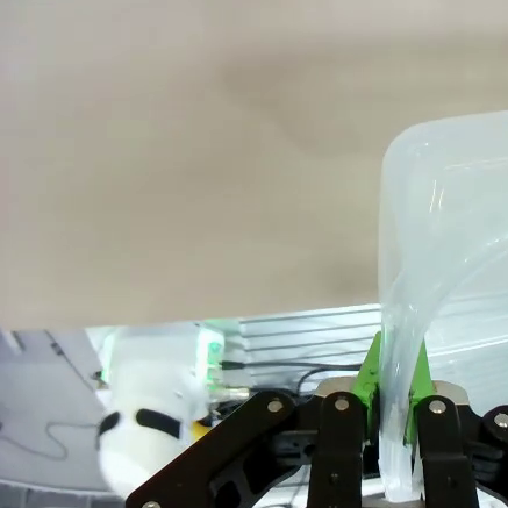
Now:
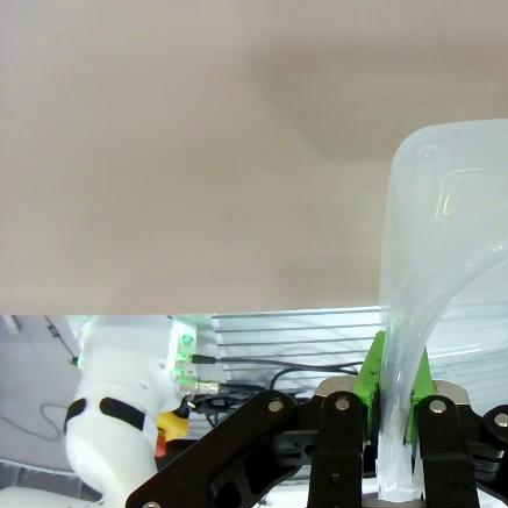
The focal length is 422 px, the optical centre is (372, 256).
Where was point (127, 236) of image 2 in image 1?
[165, 240]
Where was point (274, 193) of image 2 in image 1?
[317, 190]
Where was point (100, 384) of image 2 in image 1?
[133, 396]
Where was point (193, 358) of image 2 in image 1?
[222, 365]
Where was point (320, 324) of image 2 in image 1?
[345, 323]
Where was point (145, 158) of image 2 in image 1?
[187, 160]
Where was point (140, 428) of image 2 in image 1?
[176, 436]
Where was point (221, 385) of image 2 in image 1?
[250, 390]
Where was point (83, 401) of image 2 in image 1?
[116, 414]
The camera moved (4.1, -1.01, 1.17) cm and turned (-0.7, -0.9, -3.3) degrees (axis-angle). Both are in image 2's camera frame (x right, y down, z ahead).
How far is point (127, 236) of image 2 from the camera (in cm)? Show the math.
In image 1: (165, 240)
Lens distortion: too large to triangulate
Estimated depth ≈ 32.0 cm
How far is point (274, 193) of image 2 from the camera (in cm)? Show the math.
In image 1: (317, 190)
Lens distortion: small
With the camera's turn undone = (317, 190) rotated by (0.7, 0.9, 3.3) degrees = (328, 182)
Disparity in x = 328 - 274 = 54 px
Pixels from centre = 328 - 372 = -44 px
Depth = (focal length · move right - pixels from centre · move ahead) / disparity = (422 · 4.1 - (-44) · 1.17) / 54 = (1730.2 - (-51.48)) / 54 = 1781.68 / 54 = 33.0 cm
